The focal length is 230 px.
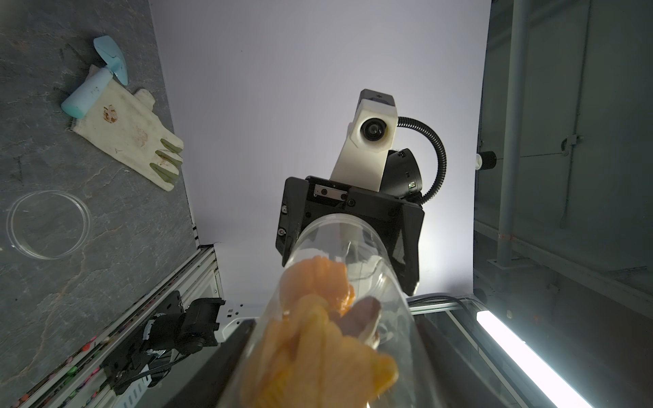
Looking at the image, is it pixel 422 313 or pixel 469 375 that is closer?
pixel 469 375

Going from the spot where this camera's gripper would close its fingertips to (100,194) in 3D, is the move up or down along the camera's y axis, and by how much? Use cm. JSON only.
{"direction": "up", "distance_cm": 6.0}

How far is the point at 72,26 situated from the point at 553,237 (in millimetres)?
3051

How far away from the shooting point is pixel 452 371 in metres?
0.066

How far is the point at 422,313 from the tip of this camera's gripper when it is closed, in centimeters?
86.5

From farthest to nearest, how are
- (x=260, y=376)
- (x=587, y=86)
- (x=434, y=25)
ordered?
(x=587, y=86), (x=434, y=25), (x=260, y=376)

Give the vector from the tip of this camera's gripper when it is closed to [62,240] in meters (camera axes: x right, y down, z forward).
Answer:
(-0.379, 0.001, 0.230)

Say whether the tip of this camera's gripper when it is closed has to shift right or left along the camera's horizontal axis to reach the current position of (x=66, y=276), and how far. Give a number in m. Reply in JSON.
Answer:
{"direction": "left", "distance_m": 0.374}

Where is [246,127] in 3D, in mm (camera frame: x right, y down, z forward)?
(-249, -209, 693)

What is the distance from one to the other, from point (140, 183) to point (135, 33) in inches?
12.19

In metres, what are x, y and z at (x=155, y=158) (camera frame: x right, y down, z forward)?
(-0.391, -0.089, 0.514)

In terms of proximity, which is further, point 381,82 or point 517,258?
point 517,258

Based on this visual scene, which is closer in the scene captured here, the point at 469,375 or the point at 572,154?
the point at 469,375

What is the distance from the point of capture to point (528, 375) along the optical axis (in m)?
0.554

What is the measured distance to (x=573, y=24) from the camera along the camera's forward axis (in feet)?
6.720

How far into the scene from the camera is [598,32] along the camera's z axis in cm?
190.0

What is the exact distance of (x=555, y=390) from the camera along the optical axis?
507 mm

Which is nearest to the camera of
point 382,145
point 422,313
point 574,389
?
point 382,145

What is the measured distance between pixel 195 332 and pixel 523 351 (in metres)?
0.794

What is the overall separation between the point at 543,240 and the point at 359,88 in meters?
2.422

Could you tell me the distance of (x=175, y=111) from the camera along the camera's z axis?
661 mm

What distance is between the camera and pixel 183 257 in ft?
1.977

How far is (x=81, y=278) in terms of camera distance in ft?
1.128

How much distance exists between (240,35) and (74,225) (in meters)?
0.573

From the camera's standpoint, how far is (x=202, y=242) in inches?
29.86

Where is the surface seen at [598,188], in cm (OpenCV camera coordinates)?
(230.5, -10.1, 195.6)

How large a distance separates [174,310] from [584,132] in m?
3.124
